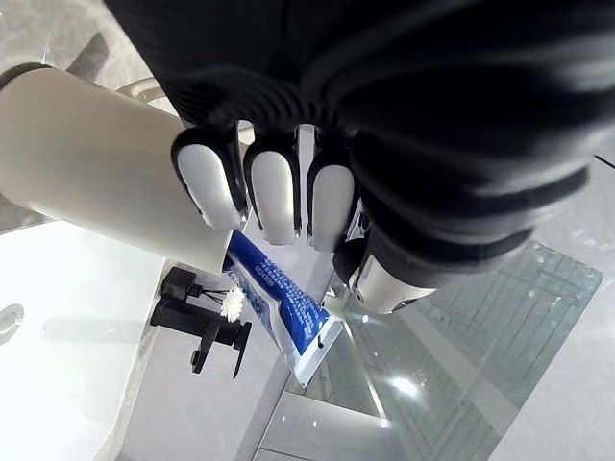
Of pixel <417, 279> and pixel <220, 430>, the one in front from the camera's view is pixel <417, 279>.
In camera coordinates, pixel <116, 54> has a depth of 176 mm.
Checking pixel <354, 262> against pixel <400, 150>, the farther from the camera turns out to be pixel <354, 262>.
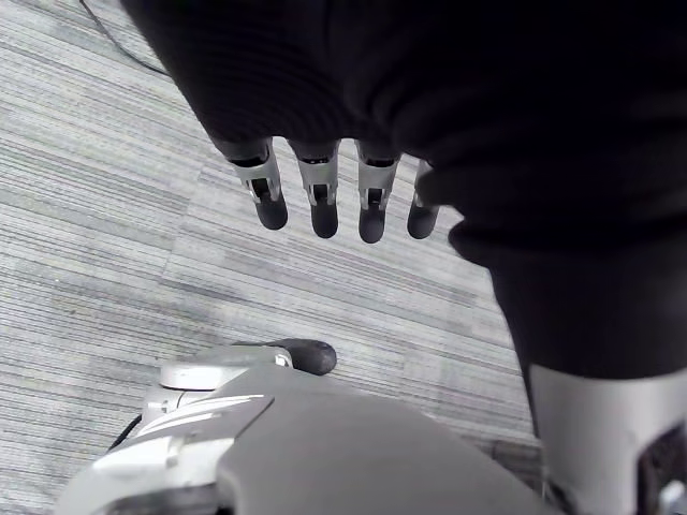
In camera coordinates, pixel <75, 103> has a depth of 519 mm.
Checking pixel <223, 415> against pixel <56, 55>, the farther from the camera turns out to be pixel <56, 55>.
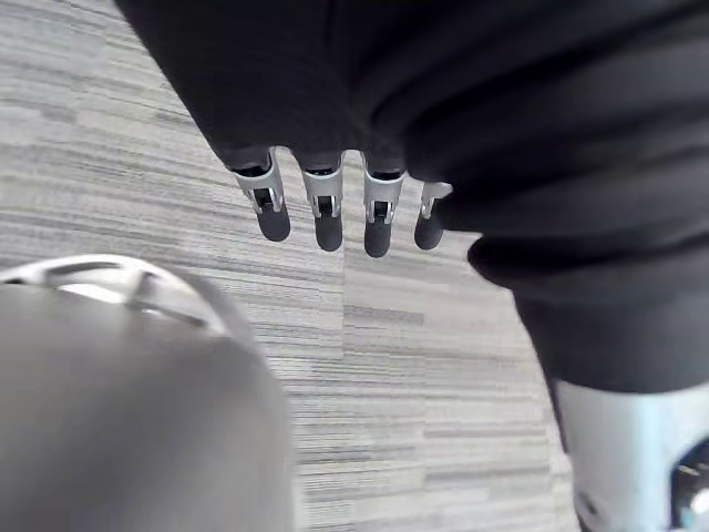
In camera coordinates, pixel <656, 490> has a depth of 84 mm.
Checking pixel <319, 229> against pixel <603, 309>, the farther from the camera turns out to be pixel <319, 229>.
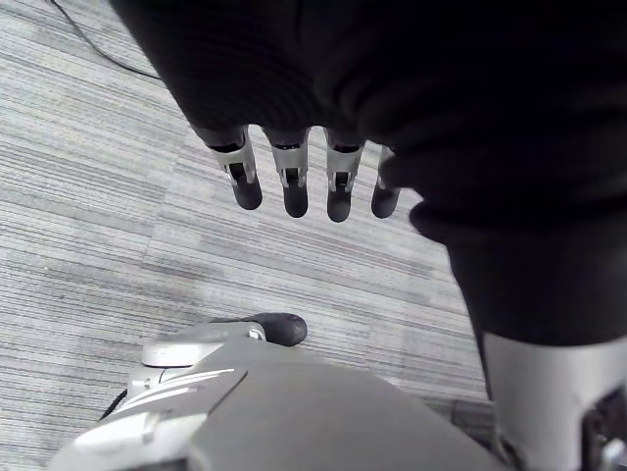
In camera coordinates, pixel <529, 398> has a depth of 64 mm.
Checking pixel <56, 139> against pixel <394, 185>, the farther from the camera turns out to be pixel <56, 139>.
